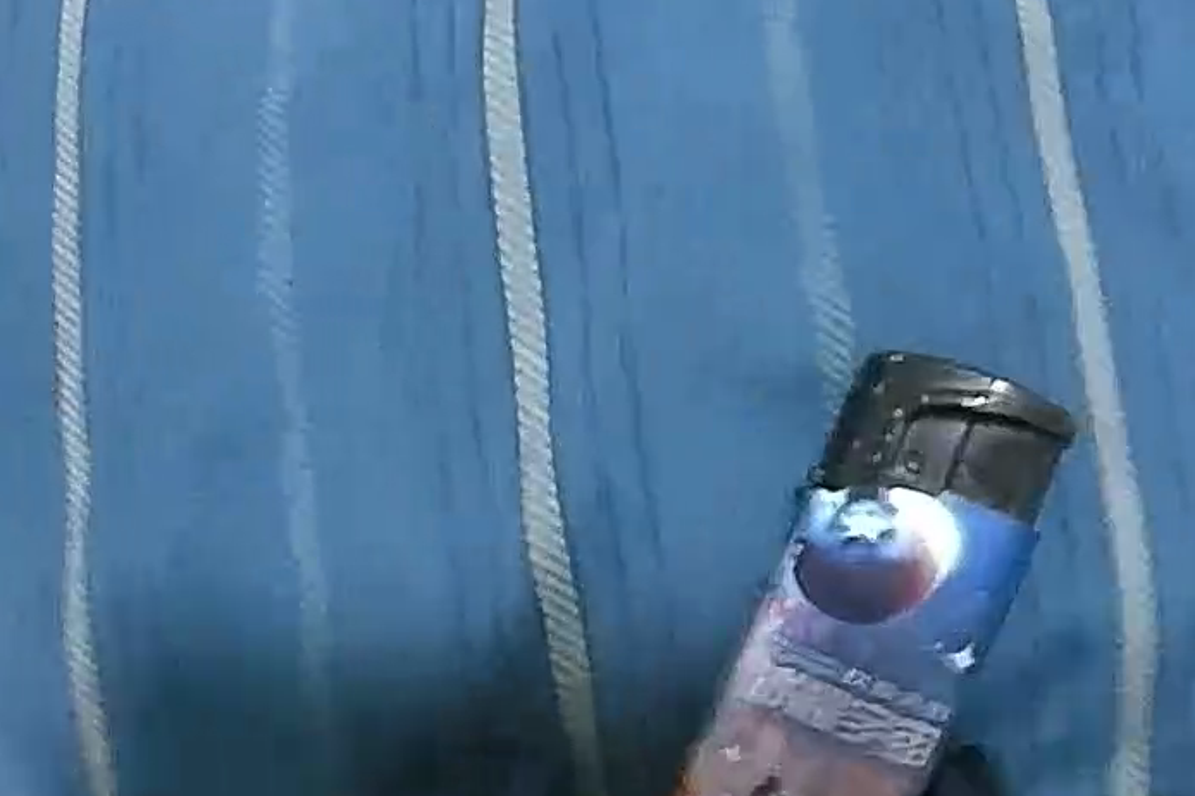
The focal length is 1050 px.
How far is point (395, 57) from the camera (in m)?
0.12
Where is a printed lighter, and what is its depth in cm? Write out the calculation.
Position in the image: (846, 710)
Endpoints: (739, 649), (946, 739)
Apparent size = √((946 − 739)² + (739 − 649)²) = 226 px
Physical size ≈ 2.4 cm
Distance from the camera = focal length × physical size ÷ apparent size = 1050 × 2.4 ÷ 226 = 11.2 cm
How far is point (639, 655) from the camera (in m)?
0.12
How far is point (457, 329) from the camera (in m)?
0.12
